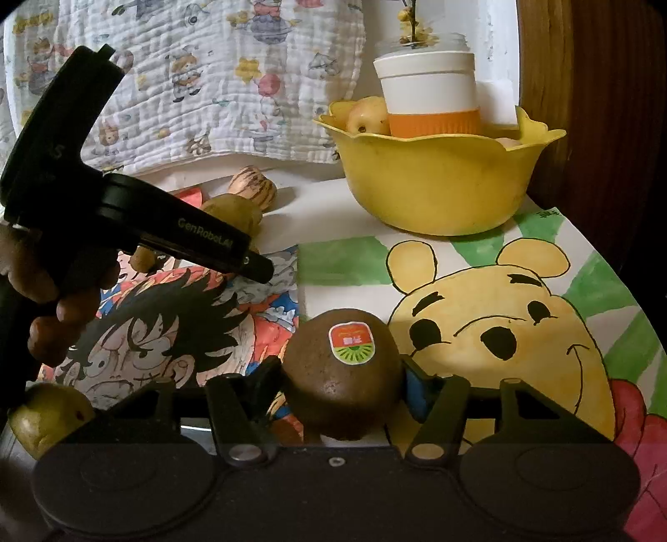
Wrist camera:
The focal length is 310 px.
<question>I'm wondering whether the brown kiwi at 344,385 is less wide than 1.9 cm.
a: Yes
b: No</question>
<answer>b</answer>
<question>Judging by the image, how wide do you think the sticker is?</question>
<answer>1.7 cm</answer>
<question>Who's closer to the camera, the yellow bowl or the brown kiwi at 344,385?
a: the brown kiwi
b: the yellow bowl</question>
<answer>a</answer>
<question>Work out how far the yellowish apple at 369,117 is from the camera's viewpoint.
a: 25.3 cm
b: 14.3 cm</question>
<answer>a</answer>
